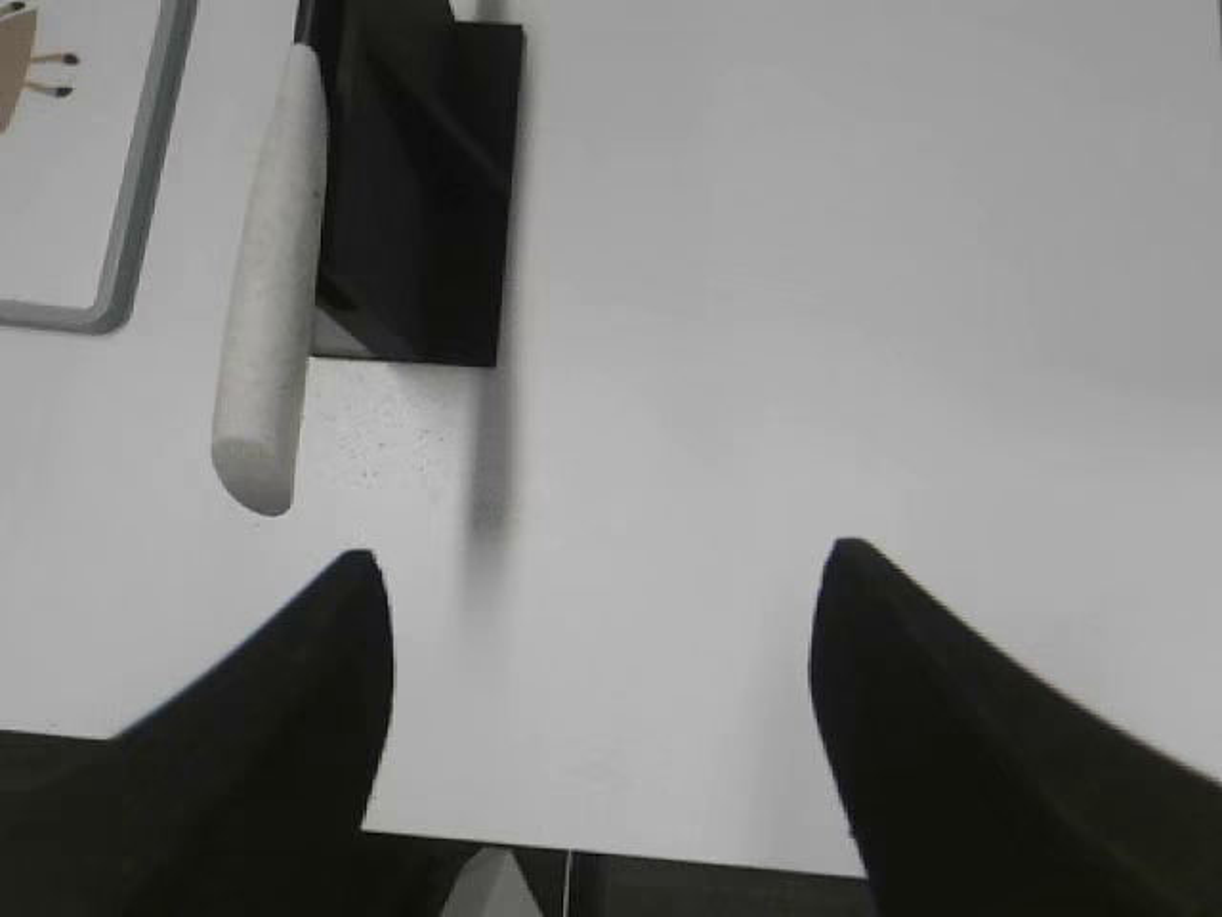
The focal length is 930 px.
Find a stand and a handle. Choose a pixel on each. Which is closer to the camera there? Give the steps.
Stand: pixel (430, 211), depth: about 38.0 cm
Handle: pixel (268, 337), depth: about 24.4 cm
Depths: 24.4 < 38.0
Answer: handle
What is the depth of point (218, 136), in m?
0.414
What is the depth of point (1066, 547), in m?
0.374
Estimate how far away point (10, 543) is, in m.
0.387
